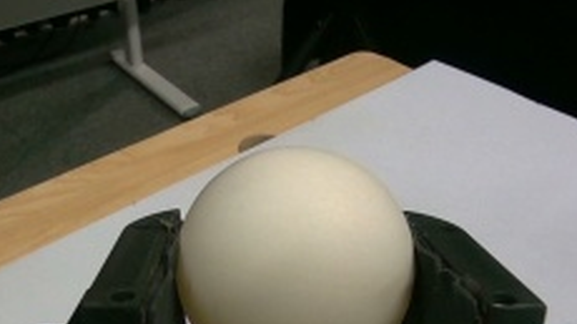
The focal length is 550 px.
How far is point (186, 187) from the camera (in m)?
0.449
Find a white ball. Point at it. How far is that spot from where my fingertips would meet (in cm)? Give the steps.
Where the fingertips would meet: at (284, 275), depth ≈ 11.4 cm
White ball: at (294, 270), depth ≈ 8.3 cm
Ahead = object depth − fingertip depth = 8.3 − 11.4 = -3.1 cm
Right of the fingertips ≈ -0.1 cm
Down from the fingertips ≈ -0.3 cm
Total distance = √(ahead² + right² + down²) = √((-3.1)² + (-0.1)² + (-0.3)²) = 3.1 cm
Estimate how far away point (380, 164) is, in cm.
47.4
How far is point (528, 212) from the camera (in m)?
0.431
